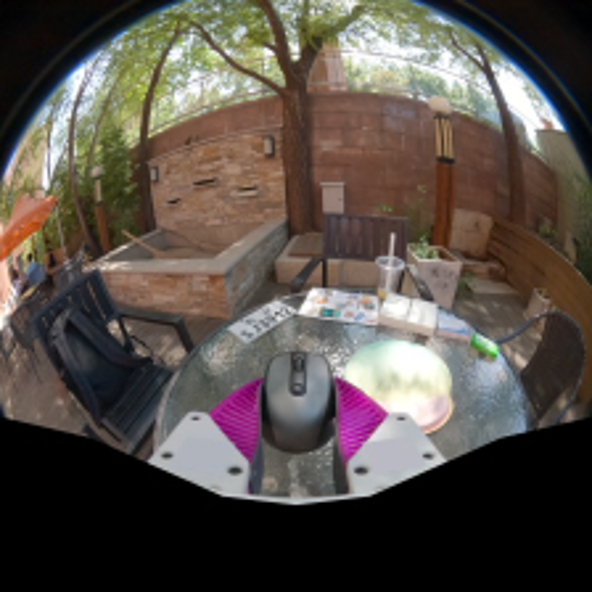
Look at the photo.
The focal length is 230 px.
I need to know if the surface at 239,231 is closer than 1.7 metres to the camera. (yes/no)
no
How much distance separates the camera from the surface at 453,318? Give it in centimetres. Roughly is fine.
52 centimetres
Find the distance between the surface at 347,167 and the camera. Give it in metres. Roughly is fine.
2.86 metres
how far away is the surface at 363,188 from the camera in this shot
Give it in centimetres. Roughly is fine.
296 centimetres
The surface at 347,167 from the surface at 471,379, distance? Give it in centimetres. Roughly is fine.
321 centimetres
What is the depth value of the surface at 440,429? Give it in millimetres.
282 millimetres
